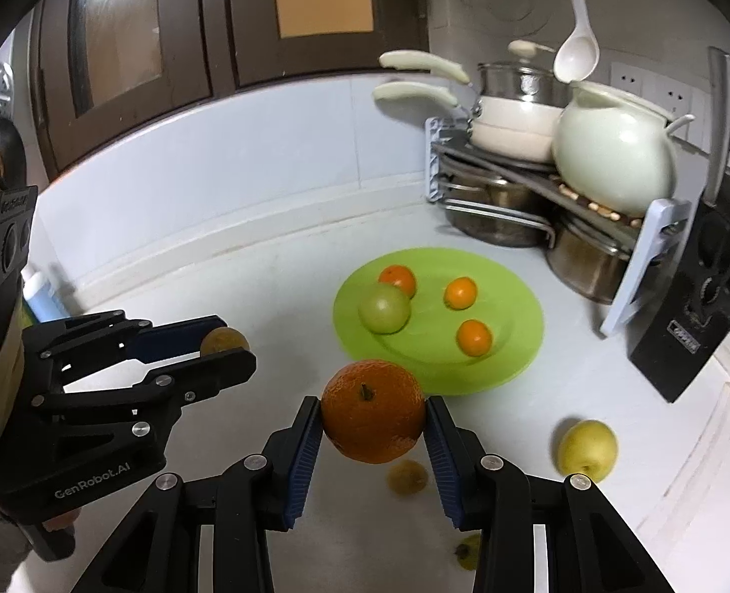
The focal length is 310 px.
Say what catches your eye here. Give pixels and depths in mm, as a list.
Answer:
- bright stemmed orange (374, 411): 96 mm

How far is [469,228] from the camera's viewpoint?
1.467 ft

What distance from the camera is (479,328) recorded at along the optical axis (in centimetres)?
26.3

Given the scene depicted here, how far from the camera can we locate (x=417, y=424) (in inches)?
4.00

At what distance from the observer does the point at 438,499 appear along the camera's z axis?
0.180 metres

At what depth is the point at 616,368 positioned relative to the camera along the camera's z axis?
0.241 metres

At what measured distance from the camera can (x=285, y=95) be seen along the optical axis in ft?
1.276

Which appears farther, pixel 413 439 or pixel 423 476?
pixel 423 476

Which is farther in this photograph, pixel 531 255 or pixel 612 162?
pixel 531 255

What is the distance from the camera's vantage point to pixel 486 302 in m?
0.331

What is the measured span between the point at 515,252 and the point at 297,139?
0.378 metres

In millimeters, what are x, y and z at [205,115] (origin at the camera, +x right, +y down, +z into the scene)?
(-238, -275, 361)

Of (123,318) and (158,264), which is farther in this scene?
(158,264)

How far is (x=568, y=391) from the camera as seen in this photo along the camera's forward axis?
233 millimetres

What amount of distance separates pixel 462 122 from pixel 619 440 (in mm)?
522

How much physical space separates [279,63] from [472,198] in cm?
39.1

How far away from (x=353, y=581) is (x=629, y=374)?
325mm

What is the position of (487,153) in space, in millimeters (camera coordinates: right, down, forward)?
(170, -204, 380)
